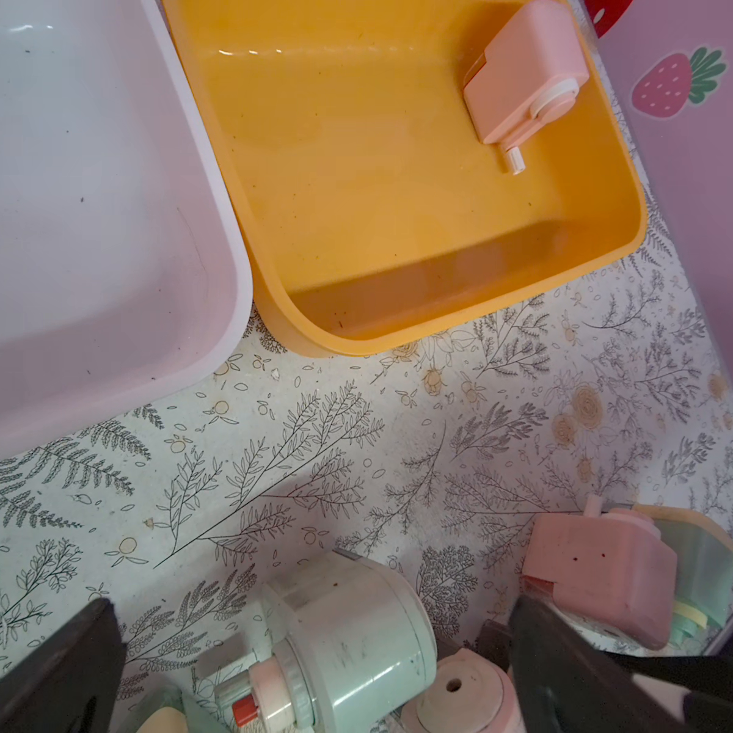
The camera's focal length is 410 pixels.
Is there more horizontal room between the pink neighbour and the right edge of the photo than between it and the left edge? -> No.
Which edge of the image, left or right, is the gripper closer to than the pink neighbour is? -> Left.
